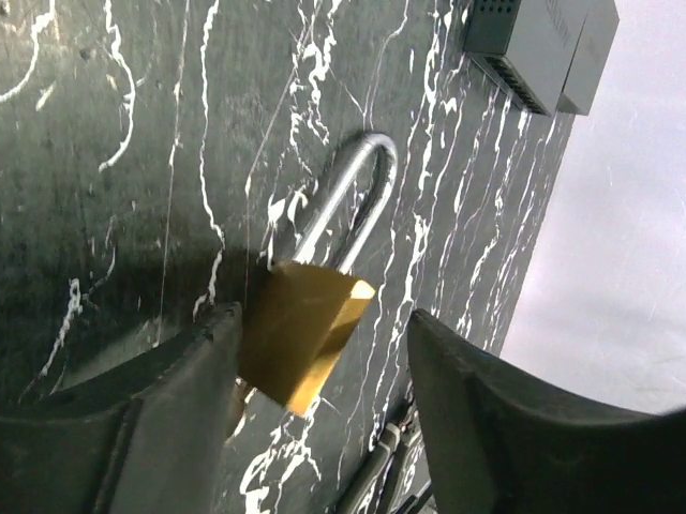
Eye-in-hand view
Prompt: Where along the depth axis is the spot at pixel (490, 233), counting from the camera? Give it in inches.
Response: 17.4 in

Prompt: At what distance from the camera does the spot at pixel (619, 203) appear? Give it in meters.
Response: 0.607 m

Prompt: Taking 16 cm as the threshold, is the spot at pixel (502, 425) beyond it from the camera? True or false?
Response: false

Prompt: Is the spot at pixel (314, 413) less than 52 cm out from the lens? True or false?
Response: true

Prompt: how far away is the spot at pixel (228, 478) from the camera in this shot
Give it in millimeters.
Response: 210 mm

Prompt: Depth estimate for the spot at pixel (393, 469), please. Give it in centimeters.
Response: 41.5 cm

